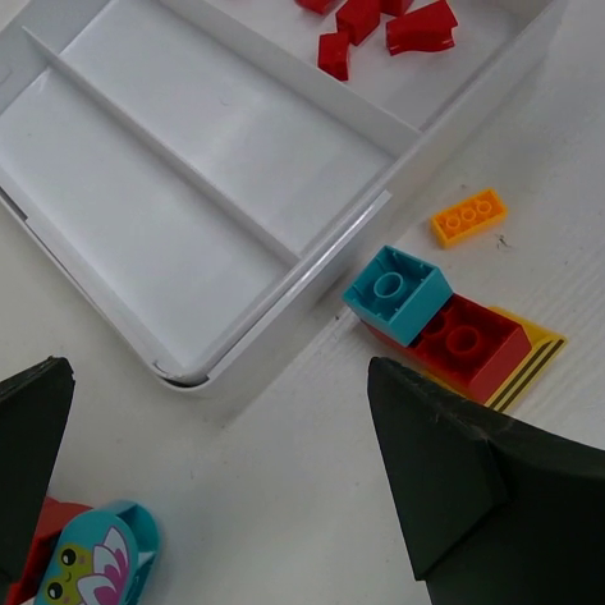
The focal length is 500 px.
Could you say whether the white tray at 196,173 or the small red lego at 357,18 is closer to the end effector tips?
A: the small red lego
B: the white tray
B: the white tray
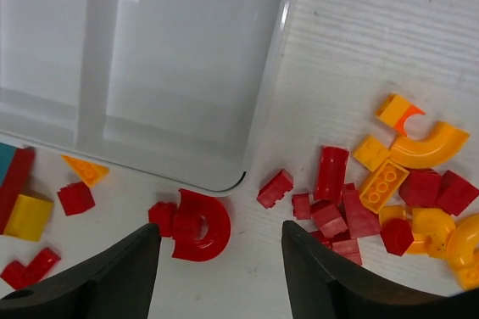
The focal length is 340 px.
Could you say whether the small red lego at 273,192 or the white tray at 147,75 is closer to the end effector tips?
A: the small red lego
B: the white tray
A: the small red lego
